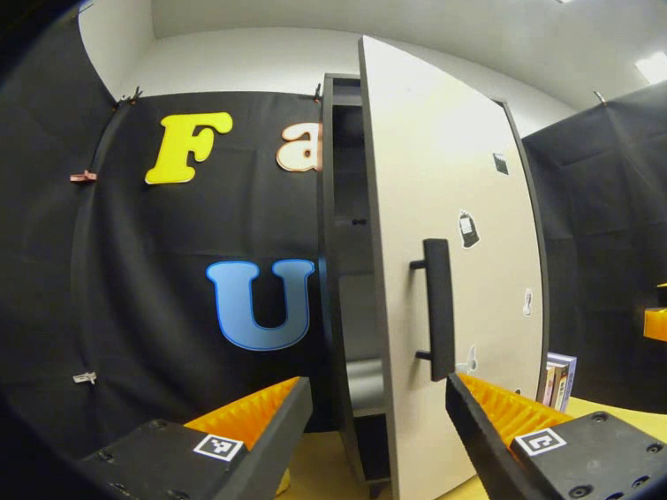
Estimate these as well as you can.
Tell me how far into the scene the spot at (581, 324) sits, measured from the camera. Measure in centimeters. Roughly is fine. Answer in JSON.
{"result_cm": 85}

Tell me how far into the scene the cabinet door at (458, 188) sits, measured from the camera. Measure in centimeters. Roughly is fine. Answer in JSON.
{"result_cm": 31}

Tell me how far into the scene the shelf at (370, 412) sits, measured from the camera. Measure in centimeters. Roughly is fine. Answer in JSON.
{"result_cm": 37}

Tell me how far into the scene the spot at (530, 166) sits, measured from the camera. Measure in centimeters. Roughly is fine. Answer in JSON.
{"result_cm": 113}

